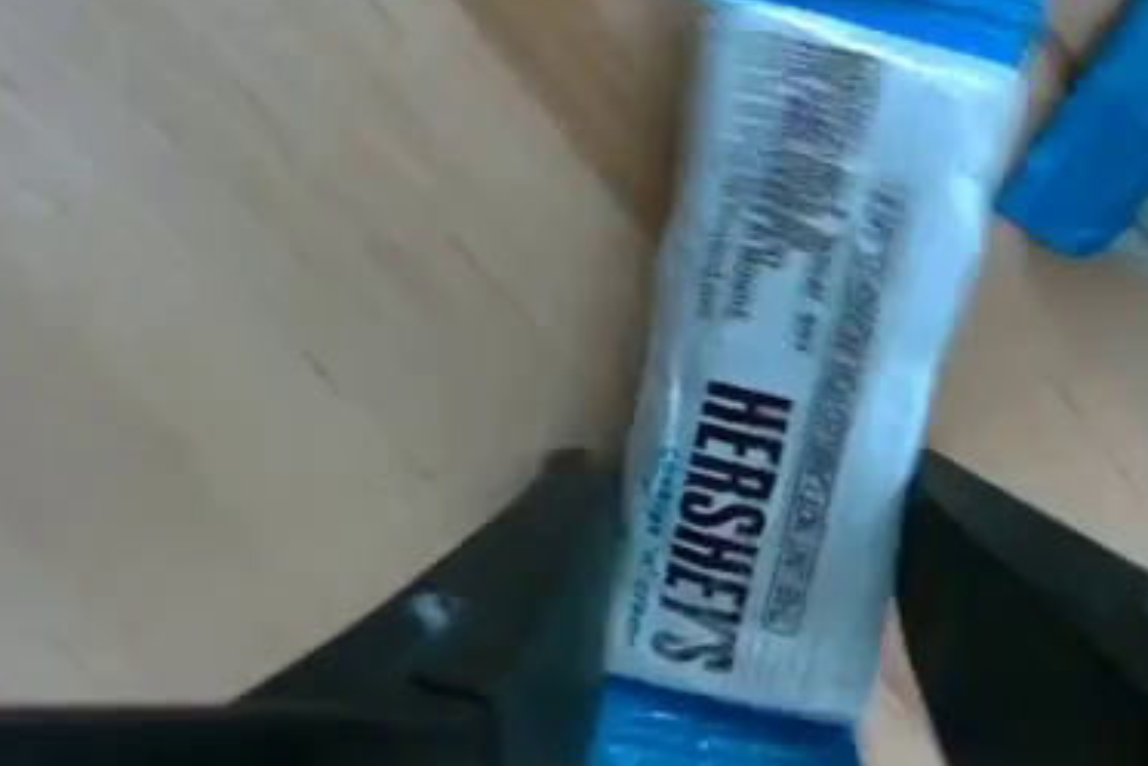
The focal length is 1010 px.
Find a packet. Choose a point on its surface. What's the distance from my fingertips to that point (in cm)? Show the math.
Where the fingertips would meet: pixel (777, 505), depth ≈ 10.9 cm
Packet: pixel (872, 26), depth ≈ 9.1 cm
Ahead = object depth - fingertip depth = 9.1 - 10.9 = -1.8 cm
Right of the fingertips ≈ 0.7 cm
Down from the fingertips ≈ -4.6 cm
Total distance = √(ahead² + right² + down²) = √((-1.8)² + 0.7² + (-4.6)²) = 5.0 cm
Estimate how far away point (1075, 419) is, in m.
0.117
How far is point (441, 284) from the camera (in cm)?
10.6
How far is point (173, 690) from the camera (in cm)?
11.5
